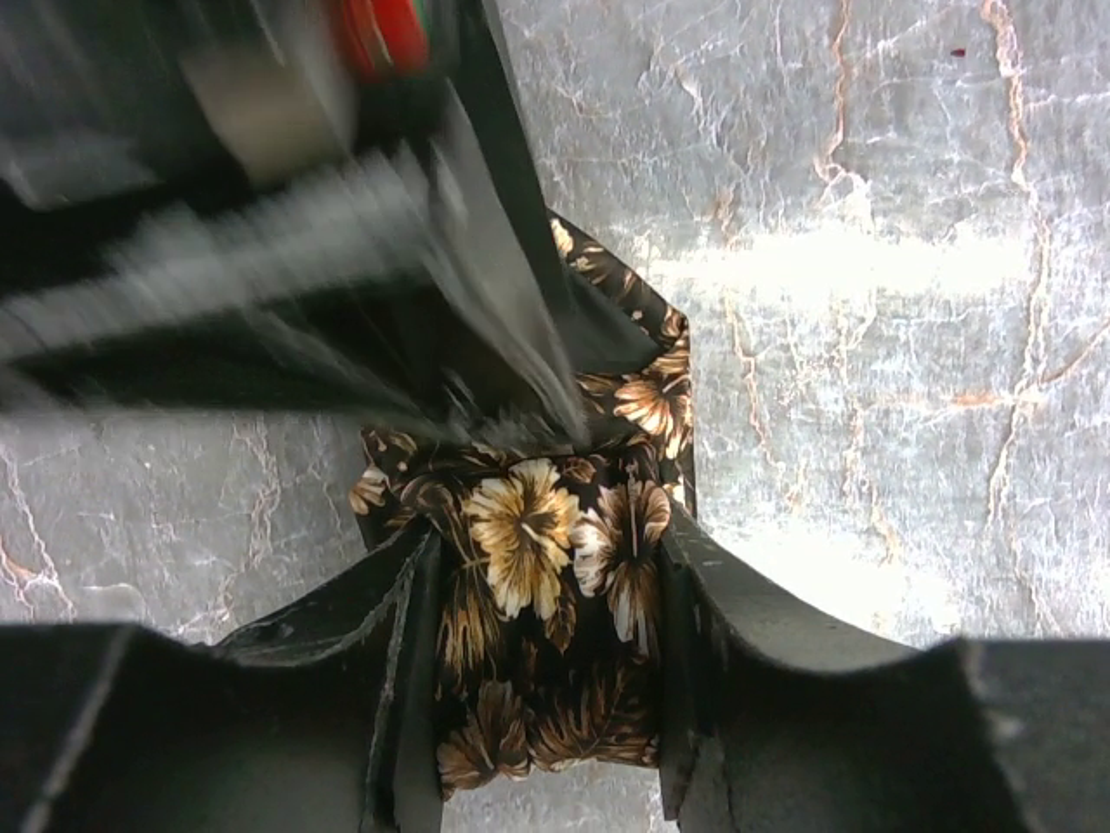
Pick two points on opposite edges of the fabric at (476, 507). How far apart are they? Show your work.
Real size ~ 7.2 cm
Edges: (354, 511), (693, 500)
Size in the image = sqrt((693 - 354)**2 + (511 - 500)**2) = 339 px
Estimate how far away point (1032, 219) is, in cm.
15.3
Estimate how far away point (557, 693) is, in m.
0.114
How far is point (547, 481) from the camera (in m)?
0.125
